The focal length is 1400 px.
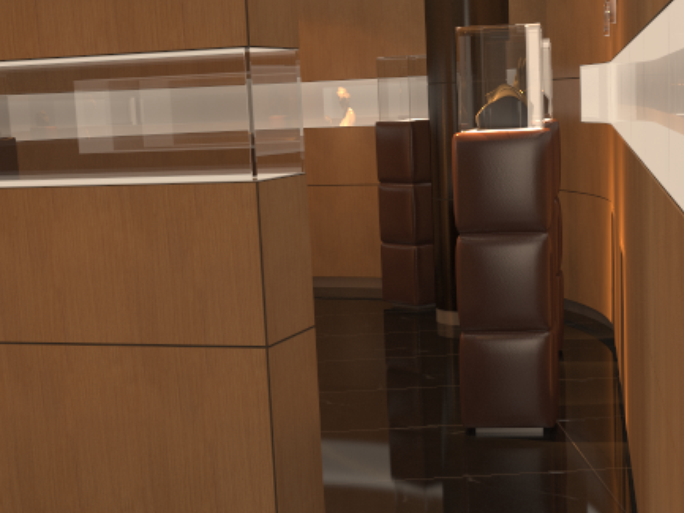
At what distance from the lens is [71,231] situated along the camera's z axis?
457cm

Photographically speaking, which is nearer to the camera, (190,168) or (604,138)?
(190,168)

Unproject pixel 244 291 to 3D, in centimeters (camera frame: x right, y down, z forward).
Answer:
(-30, 11, 439)

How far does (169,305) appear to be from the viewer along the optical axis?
4480 millimetres

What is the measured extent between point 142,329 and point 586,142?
20.3ft

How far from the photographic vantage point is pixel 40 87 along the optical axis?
455cm

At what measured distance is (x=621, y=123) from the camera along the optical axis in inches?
268

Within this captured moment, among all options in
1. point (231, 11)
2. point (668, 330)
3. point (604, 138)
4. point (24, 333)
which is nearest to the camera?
point (668, 330)

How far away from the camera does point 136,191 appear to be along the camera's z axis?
4.47 m

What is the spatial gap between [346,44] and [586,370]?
4946mm

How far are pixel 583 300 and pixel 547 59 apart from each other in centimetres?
231

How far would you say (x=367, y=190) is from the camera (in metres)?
12.5

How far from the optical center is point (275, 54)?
4.47m

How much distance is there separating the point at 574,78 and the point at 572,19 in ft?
1.37

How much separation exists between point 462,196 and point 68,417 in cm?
276

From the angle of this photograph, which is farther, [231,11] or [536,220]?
[536,220]

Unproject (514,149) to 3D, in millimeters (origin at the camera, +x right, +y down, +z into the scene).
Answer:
(827, -513, 6758)

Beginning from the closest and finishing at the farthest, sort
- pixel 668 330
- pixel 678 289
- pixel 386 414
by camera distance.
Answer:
pixel 678 289 < pixel 668 330 < pixel 386 414

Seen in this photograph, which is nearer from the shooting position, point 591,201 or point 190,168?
point 190,168

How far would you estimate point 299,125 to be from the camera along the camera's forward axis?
4654 millimetres

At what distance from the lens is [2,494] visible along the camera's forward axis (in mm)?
4797

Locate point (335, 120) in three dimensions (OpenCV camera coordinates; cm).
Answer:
(-5, -120, 1260)

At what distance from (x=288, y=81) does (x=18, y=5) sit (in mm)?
881
